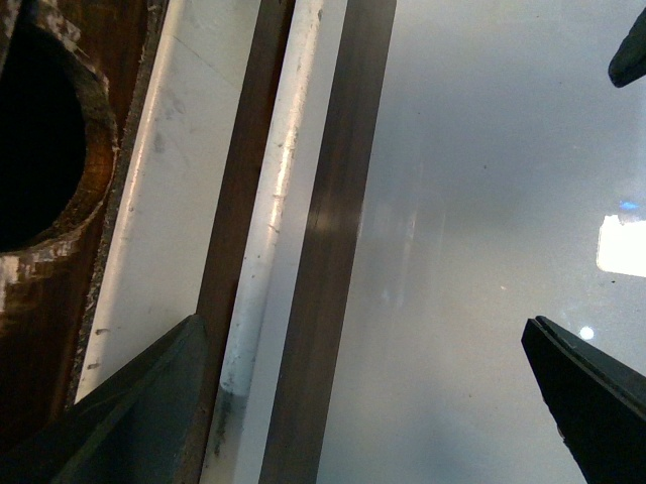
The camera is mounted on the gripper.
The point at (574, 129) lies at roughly 230 millimeters from the camera.
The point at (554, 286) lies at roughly 220 millimeters from the camera.
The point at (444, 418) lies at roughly 230 millimeters from the camera.
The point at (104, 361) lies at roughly 83 millimeters from the camera.
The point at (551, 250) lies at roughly 224 millimeters from the camera.
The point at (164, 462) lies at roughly 81 millimeters from the camera.
